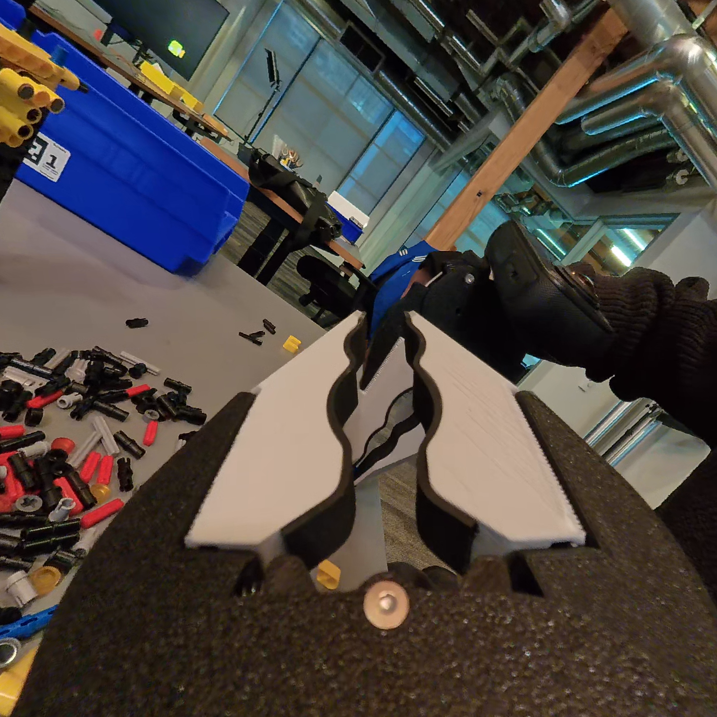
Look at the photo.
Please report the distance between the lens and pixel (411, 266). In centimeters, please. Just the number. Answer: 225
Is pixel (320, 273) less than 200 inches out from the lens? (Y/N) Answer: Y
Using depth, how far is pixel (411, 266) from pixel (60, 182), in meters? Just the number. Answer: 2.02
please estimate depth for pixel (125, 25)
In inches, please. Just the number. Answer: 177
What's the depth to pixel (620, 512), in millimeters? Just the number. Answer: 64
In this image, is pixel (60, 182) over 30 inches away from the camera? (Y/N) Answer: N
